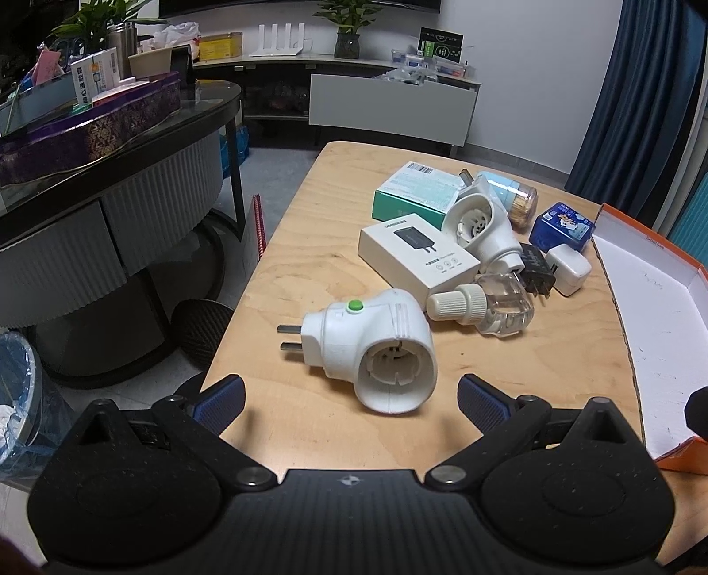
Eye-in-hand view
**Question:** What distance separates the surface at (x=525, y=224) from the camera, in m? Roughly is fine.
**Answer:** 0.31

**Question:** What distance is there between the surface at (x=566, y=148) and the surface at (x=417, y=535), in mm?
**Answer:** 1961

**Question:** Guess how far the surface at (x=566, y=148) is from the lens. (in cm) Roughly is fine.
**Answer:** 137

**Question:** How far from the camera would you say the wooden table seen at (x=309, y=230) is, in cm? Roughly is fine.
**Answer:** 28

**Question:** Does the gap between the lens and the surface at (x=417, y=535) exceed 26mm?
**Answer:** Yes.

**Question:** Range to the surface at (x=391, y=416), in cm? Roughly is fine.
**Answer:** 17

